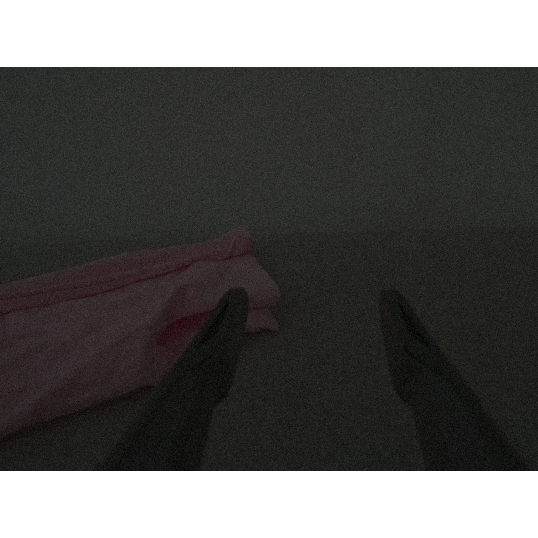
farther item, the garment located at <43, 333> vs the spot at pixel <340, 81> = The spot at pixel <340, 81>
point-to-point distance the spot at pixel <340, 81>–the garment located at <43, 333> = 380 millimetres
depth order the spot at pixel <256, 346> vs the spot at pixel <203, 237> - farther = The spot at pixel <203, 237>
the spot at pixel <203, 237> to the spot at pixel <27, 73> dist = 303 millimetres
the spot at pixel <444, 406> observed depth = 68 millimetres
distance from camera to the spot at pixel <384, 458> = 172 millimetres
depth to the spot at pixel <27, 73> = 452 millimetres
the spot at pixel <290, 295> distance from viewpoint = 287 millimetres
